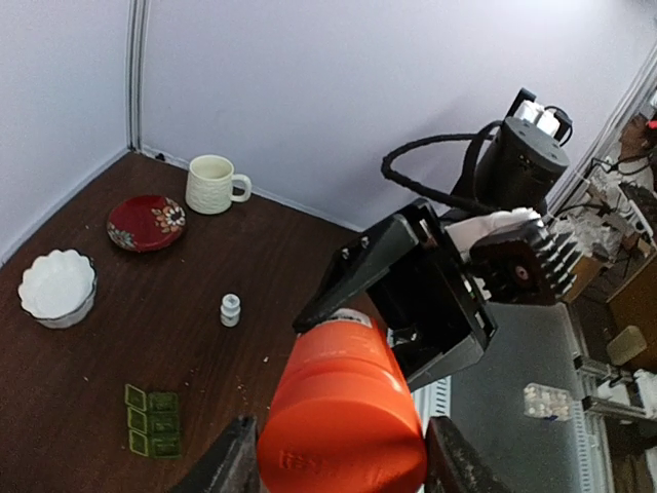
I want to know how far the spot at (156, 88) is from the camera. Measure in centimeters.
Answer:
It's roughly 68.5 centimeters from the lens.
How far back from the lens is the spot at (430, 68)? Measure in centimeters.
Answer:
Somewhere near 56.1 centimeters.
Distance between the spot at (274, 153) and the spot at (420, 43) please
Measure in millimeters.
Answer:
Roughly 394 millimeters in a straight line.
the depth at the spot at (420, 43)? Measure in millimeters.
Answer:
Around 534 millimeters.
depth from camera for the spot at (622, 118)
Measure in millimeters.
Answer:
491 millimeters or so.
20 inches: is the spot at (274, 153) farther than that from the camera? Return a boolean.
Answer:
True
